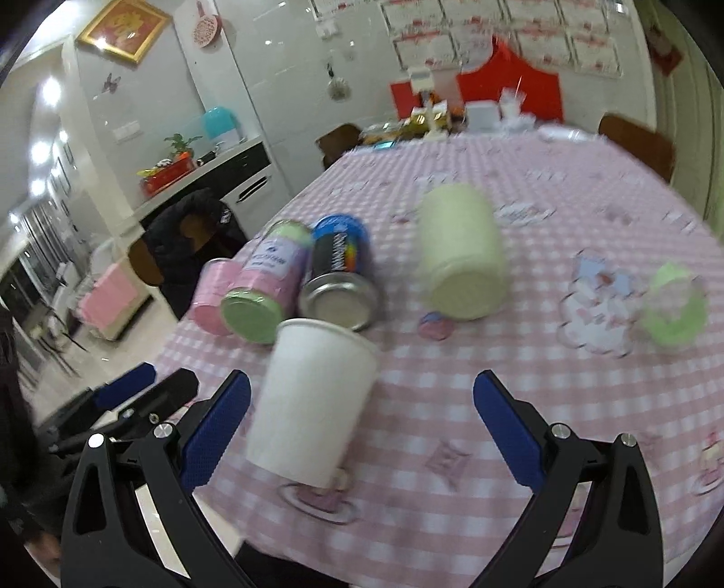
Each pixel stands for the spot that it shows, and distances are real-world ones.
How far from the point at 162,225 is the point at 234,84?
998 mm

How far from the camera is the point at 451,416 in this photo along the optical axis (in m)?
0.161

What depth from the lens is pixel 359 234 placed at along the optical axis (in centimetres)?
26.2

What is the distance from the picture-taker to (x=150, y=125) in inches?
37.07

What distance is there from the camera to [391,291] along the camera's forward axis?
0.879 feet

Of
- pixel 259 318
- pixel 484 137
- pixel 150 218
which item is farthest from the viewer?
pixel 150 218

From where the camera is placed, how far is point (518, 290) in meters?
0.220

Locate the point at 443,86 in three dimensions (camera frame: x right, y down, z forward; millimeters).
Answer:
(363, -923, 939)

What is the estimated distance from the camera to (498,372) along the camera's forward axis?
0.172 metres

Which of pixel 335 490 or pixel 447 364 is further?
pixel 447 364

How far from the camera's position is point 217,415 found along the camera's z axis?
0.083m

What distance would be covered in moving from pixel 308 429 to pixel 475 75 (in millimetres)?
1158

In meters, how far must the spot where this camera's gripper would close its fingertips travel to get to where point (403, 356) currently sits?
0.086

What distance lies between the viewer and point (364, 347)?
0.157m

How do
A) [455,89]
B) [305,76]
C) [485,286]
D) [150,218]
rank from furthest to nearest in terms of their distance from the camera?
[305,76] → [455,89] → [150,218] → [485,286]

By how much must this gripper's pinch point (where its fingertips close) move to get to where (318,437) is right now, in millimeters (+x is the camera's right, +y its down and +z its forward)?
(-23, 38, 2)

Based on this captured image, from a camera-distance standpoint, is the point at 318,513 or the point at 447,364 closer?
the point at 318,513

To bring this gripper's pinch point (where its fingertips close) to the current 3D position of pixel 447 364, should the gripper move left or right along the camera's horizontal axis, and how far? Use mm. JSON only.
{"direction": "right", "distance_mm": 62}

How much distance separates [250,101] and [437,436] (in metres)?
1.691

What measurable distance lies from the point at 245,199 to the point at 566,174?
53.79 inches

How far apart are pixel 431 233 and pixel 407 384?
11.5cm

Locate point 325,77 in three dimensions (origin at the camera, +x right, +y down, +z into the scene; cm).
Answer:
(-17.2, -105.1, 104.0)

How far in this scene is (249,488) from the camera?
0.500 feet

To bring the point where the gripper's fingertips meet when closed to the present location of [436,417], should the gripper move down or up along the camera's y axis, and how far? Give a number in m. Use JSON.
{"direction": "down", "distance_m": 0.042}

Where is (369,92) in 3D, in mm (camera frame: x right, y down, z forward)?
(43, -947, 1052)

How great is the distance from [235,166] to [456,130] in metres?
1.061

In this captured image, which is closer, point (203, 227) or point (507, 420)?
point (507, 420)
